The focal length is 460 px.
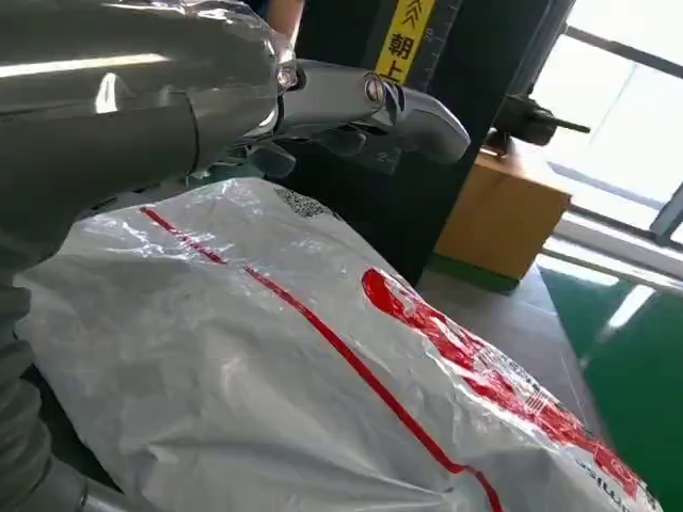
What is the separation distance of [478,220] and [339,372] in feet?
1.28

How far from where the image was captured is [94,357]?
0.656ft

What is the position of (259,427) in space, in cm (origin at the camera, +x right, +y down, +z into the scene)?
(-2.9, 6.1, 16.2)

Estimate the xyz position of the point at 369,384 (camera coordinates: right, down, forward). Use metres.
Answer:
(0.010, 0.047, 0.165)

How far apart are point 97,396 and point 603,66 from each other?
292.1 cm

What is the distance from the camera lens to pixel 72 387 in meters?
0.20

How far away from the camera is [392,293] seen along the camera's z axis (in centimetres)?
19.8

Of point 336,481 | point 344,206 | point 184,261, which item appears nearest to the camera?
point 336,481

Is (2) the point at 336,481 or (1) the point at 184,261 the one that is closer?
(2) the point at 336,481

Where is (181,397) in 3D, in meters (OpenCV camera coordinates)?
(-0.060, 0.054, 0.174)

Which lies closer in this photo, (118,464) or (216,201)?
(118,464)

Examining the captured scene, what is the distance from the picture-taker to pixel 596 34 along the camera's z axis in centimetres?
235.8

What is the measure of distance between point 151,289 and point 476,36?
256 mm

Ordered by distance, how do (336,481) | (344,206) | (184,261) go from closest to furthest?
(336,481), (184,261), (344,206)

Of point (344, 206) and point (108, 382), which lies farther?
point (344, 206)

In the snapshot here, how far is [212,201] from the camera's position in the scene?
0.27 metres

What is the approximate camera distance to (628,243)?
9.032 ft

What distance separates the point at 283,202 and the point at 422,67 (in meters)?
0.14

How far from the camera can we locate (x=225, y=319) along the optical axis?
0.19 m

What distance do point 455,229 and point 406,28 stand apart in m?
0.27

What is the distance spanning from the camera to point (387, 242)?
0.39 metres

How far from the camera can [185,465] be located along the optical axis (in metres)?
0.17

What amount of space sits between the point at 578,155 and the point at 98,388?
9.910 ft
